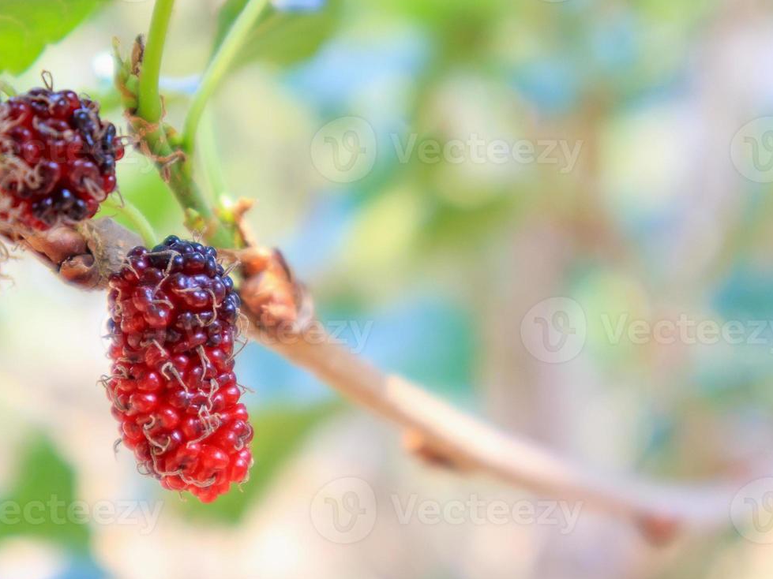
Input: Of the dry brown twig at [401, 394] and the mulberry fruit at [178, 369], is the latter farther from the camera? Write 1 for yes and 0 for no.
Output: 0
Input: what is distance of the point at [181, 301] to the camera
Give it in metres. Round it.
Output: 0.13
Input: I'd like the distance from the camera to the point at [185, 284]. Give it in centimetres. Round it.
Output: 13
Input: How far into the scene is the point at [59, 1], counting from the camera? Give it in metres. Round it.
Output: 0.16
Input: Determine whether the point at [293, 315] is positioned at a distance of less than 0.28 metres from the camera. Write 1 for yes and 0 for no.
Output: 1
